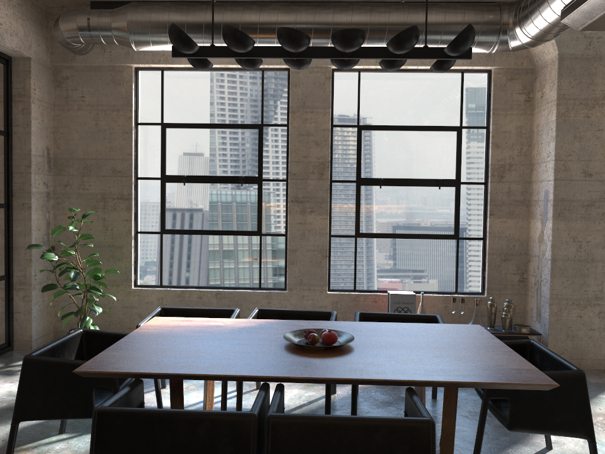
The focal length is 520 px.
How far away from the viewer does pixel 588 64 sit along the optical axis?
519 centimetres

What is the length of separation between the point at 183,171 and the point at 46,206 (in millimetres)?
1568

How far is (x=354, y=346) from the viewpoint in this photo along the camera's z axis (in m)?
3.17

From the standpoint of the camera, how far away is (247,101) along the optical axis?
5971mm

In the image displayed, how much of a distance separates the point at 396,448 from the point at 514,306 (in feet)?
12.5

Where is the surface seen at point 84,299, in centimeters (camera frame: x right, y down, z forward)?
(-252, 84, 606)

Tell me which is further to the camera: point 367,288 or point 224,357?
point 367,288

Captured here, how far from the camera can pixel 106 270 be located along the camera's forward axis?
5475 mm

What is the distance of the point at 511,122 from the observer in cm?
580

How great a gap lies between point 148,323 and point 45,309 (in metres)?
2.88

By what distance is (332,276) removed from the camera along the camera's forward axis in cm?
601

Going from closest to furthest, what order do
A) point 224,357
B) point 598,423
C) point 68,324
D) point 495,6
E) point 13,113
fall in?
point 224,357 < point 598,423 < point 495,6 < point 13,113 < point 68,324

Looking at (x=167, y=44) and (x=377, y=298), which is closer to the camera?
(x=167, y=44)

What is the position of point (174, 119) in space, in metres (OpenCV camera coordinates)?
(-1.47, -1.24, 6.01)

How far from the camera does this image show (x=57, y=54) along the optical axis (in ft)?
19.3

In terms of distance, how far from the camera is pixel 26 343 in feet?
18.6

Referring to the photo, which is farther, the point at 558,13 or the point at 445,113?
the point at 445,113

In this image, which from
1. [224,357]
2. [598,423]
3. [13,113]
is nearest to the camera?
[224,357]

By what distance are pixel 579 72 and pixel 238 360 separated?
4.49m

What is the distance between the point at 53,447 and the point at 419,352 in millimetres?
2440

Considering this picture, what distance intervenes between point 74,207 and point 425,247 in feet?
13.2

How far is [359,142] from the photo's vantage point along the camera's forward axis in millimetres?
5932

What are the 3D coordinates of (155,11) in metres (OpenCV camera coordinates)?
(-1.45, -2.13, 5.17)
